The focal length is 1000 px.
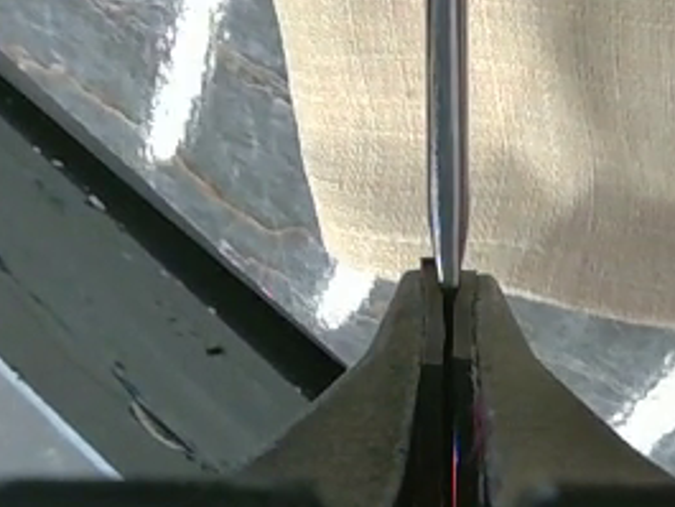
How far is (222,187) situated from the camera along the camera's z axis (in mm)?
263

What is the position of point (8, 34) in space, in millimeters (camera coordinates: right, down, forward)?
(-92, -62, 289)

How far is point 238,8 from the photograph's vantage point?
8.87 inches

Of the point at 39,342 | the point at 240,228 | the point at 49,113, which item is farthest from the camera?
the point at 39,342

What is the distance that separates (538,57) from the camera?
0.155m

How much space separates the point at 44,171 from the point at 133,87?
64 millimetres

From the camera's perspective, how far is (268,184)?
250 mm

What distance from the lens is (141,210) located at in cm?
29.9

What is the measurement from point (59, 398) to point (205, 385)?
0.087 m

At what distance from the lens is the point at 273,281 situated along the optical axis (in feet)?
0.885

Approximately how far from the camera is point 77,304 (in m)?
0.338

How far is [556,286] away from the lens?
0.170 m

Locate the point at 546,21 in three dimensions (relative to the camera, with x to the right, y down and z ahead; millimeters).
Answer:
(33, -36, 151)

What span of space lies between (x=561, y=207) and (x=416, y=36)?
38 millimetres

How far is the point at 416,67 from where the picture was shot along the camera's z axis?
17.0 cm

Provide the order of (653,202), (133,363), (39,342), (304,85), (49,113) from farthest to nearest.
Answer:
(39,342)
(133,363)
(49,113)
(304,85)
(653,202)

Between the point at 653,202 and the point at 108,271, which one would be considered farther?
the point at 108,271

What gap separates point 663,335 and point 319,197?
0.074 m

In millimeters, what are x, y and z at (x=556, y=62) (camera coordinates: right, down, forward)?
(35, -30, 153)

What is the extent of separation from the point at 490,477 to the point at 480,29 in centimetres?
9.9

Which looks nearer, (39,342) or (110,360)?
(110,360)

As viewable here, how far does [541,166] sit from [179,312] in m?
0.166
